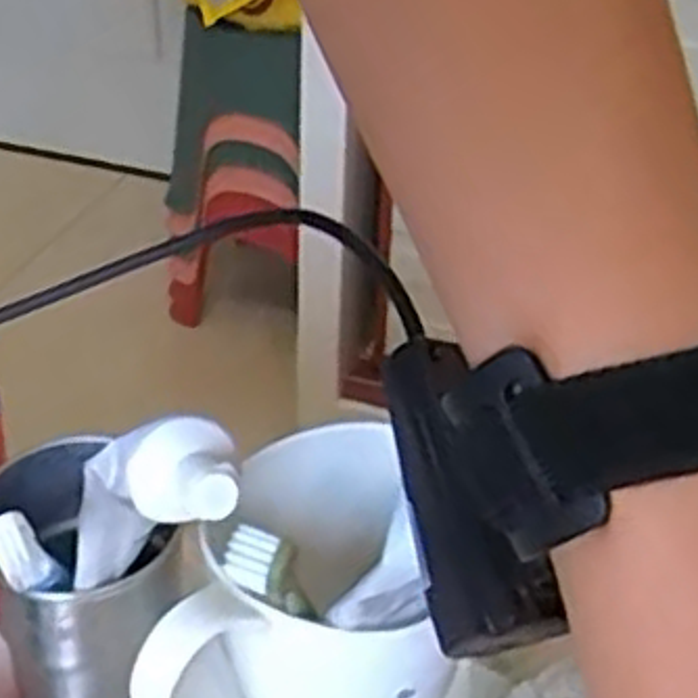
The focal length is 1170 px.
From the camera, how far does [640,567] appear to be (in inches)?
8.68

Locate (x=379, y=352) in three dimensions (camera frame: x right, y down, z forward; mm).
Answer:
(28, 1, 1151)

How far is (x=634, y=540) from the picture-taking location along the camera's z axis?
22.0 cm

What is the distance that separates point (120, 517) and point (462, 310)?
17.5 centimetres

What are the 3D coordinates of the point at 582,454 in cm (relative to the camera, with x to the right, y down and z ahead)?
(4.2, 1.9, 22.3)

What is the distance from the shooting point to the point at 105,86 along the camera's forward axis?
169.4 cm

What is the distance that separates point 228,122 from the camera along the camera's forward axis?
1277 millimetres

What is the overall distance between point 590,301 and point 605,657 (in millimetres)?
65

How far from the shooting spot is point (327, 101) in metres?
0.986

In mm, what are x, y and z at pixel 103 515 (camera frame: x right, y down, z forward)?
(-78, 52, 373)

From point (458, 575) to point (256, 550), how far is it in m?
0.053

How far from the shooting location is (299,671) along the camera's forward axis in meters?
0.446

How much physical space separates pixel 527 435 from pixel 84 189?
1.638 metres

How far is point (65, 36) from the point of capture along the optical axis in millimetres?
1687

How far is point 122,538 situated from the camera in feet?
1.249

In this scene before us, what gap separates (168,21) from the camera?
1.612 m

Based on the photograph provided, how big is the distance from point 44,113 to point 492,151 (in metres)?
1.627

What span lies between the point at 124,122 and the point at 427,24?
5.056 feet
